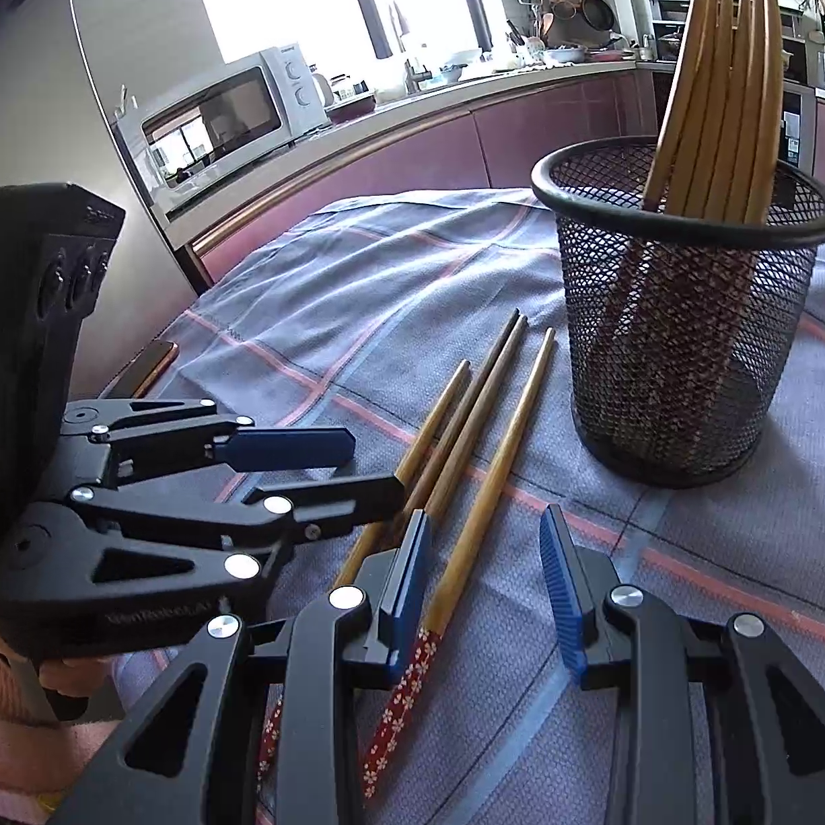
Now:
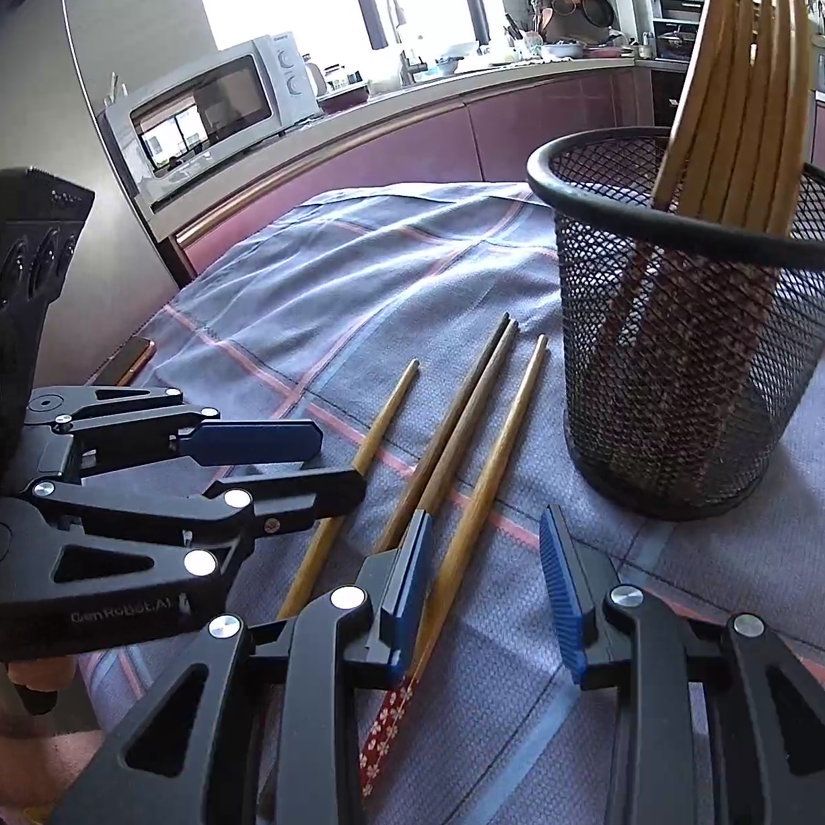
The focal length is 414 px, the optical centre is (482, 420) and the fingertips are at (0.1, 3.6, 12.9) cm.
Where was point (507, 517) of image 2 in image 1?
[521, 488]
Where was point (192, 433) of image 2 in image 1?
[228, 440]
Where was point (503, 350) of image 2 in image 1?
[513, 342]
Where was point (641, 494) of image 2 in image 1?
[642, 464]
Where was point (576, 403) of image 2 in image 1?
[580, 388]
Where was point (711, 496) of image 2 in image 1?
[706, 463]
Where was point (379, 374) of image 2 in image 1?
[400, 366]
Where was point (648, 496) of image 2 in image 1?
[648, 465]
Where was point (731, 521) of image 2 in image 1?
[725, 488]
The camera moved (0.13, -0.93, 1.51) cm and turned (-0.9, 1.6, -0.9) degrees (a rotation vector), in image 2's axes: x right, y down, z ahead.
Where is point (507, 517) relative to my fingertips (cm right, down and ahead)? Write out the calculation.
In image 1: (521, 488)
Lens distortion: small
With the camera's turn undone = (521, 488) rotated by (0.9, -1.6, 0.9) degrees = (508, 482)
Parallax in y = 482 - 517 = -35 px
Pixels from centre = 482 - 420 = 62 px
Depth = (focal length × move down - pixels from centre × move ahead) / parallax = (414 × (-0.93) - 62 × 1.51) / (-35) = (-385.02 - 93.62) / (-35) = -478.64 / (-35) = 13.7 cm
Right of the camera = (x - centre x) × depth / focal length = (507 - 482) × 13.7 / 414 = 0.8 cm
Down from the camera = (y - centre y) × depth / focal length = (517 - 420) × 13.7 / 414 = 3.2 cm
Offset = (right, down, depth) - fingertips = (0.8, 3.2, 13.7) - (0.1, 3.6, 12.9) = (0.7, -0.4, 0.8) cm
If I closed now, would that point be between the fingertips? maybe
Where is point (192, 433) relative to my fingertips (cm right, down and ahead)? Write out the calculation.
In image 1: (228, 440)
Lens distortion: too large to triangulate
Estimated depth ≈ 12.8 cm
Right of the camera ≈ -10.9 cm
Down from the camera ≈ 0.5 cm
Offset = (right, down, depth) - fingertips = (-10.9, 0.5, 12.8) - (0.1, 3.6, 12.9) = (-11.0, -3.1, -0.1) cm
If I closed now, would that point be between the fingertips? no
